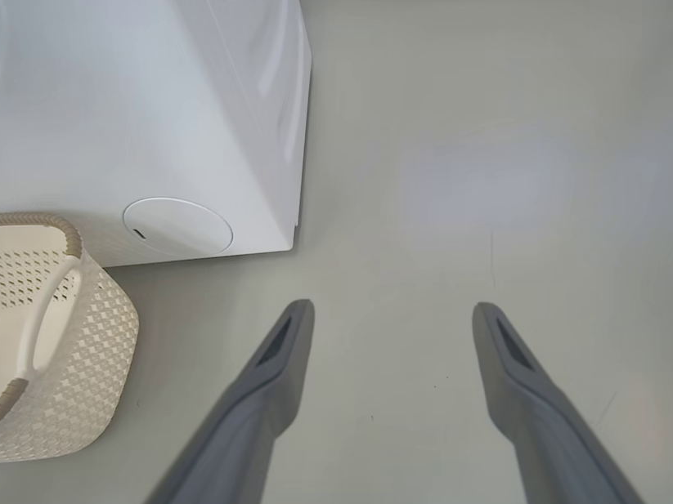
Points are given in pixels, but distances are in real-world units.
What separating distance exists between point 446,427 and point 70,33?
0.395 metres

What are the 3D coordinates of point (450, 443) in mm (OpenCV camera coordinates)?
(97, 162, 332)

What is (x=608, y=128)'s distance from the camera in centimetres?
48.9

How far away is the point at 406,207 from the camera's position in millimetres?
481

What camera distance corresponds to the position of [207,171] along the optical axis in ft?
1.160

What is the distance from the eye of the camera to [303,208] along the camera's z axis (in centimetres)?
51.0

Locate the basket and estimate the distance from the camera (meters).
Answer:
[103,337], 0.392 meters

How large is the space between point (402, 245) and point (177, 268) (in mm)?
269

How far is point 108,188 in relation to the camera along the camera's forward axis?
14.72 inches

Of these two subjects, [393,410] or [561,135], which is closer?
[393,410]

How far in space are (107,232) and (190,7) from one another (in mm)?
257

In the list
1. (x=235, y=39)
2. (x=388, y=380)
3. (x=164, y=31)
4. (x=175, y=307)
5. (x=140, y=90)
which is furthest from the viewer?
(x=175, y=307)

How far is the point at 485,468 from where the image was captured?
1.038ft

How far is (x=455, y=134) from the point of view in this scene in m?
0.534

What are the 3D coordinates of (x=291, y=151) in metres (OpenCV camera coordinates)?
(-0.052, -0.118, 0.478)

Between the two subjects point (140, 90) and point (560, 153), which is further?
point (560, 153)

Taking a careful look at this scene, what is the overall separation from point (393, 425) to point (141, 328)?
0.295 m

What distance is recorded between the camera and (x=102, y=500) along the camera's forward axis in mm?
371
